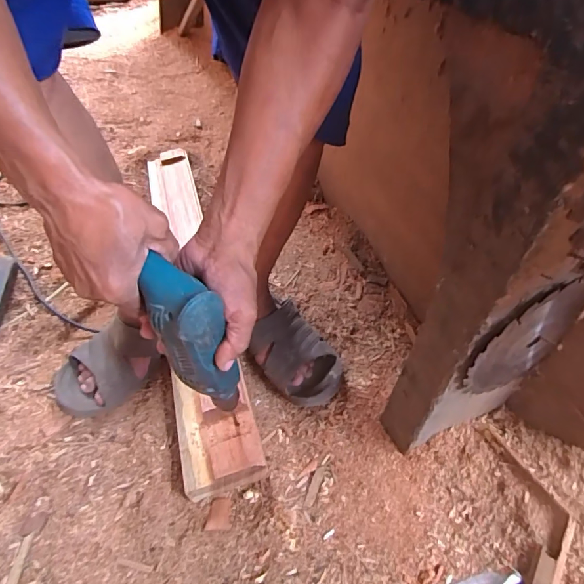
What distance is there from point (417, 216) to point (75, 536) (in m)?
0.620

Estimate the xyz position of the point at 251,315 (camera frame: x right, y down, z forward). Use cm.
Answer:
(-3.6, 2.1, 37.5)

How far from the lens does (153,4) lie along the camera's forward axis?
2.275 m

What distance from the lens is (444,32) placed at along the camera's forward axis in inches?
21.74

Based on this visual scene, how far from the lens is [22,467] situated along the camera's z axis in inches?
21.20

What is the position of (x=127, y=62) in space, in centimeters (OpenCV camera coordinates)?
(-67.5, -94.3, 171.0)

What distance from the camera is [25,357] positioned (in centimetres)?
66.5

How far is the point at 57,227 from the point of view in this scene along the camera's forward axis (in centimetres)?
32.7

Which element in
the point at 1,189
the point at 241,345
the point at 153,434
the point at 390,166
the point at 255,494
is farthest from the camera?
the point at 1,189

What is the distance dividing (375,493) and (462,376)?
20.5 centimetres

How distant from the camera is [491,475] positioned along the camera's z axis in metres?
0.500

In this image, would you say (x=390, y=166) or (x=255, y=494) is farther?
(x=390, y=166)

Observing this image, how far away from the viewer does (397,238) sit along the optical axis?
701 mm

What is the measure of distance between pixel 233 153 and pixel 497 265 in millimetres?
248

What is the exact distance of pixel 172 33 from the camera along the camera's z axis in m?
1.789

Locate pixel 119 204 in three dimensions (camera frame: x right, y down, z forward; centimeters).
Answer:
(-13.5, -6.9, 32.8)

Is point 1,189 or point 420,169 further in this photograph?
point 1,189

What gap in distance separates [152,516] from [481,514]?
1.289 feet

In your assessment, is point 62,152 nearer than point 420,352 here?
Yes

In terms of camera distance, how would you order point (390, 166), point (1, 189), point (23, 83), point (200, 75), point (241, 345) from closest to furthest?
point (23, 83)
point (241, 345)
point (390, 166)
point (1, 189)
point (200, 75)

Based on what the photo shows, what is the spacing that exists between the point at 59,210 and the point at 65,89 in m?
0.199

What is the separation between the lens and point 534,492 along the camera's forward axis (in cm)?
46.8

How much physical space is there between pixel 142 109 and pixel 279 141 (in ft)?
4.164
